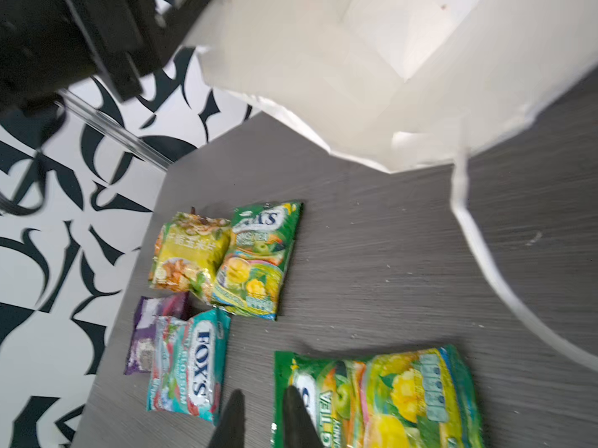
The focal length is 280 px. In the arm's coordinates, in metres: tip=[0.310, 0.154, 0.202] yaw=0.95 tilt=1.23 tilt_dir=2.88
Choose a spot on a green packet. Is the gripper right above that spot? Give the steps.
Green packet: pixel (390, 407)
Spot straight below the gripper: (427, 422)
Offset right in the image ~ -0.021 m
Offset up in the image ~ 0.009 m
Image right, in the arm's axes = (cos(yaw), sin(yaw)) = (cos(0.95), sin(0.95)) = (0.582, 0.813)
Image up, in the arm's axes = (-sin(yaw), cos(yaw)) = (-0.813, 0.582)
Move = offset right * image right + offset up * image up = -0.021 * (0.582, 0.813) + 0.009 * (-0.813, 0.582) = (-0.020, -0.012) m
New position = tip + move = (0.310, 0.154) + (-0.020, -0.012) = (0.290, 0.142) m
Length of the move = sqrt((-0.020)**2 + (-0.012)**2) = 0.023 m
Lined up (within 0.02 m)? 0.023 >= 0.02, so no
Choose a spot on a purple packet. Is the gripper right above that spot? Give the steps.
Purple packet: pixel (171, 306)
Spot straight below the gripper: (427, 422)
Offset right in the image ~ -0.356 m
Offset up in the image ~ 0.177 m
Image right, in the arm's axes = (cos(yaw), sin(yaw)) = (cos(0.95), sin(0.95)) = (0.582, 0.813)
Image up, in the arm's axes = (-sin(yaw), cos(yaw)) = (-0.813, 0.582)
Move = offset right * image right + offset up * image up = -0.356 * (0.582, 0.813) + 0.177 * (-0.813, 0.582) = (-0.351, -0.186) m
New position = tip + move = (0.310, 0.154) + (-0.351, -0.186) = (-0.041, -0.032) m
Length of the move = sqrt((-0.351)**2 + (-0.186)**2) = 0.397 m
Lined up (within 0.02 m)? 0.397 >= 0.02, so no
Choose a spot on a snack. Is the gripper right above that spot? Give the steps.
Snack: pixel (250, 276)
Spot straight below the gripper: (427, 422)
Offset right in the image ~ -0.160 m
Offset up in the image ~ 0.156 m
Image right, in the arm's axes = (cos(yaw), sin(yaw)) = (cos(0.95), sin(0.95)) = (0.582, 0.813)
Image up, in the arm's axes = (-sin(yaw), cos(yaw)) = (-0.813, 0.582)
Move = offset right * image right + offset up * image up = -0.160 * (0.582, 0.813) + 0.156 * (-0.813, 0.582) = (-0.220, -0.039) m
New position = tip + move = (0.310, 0.154) + (-0.220, -0.039) = (0.090, 0.115) m
Length of the move = sqrt((-0.220)**2 + (-0.039)**2) = 0.223 m
Lined up (within 0.02 m)? 0.223 >= 0.02, so no
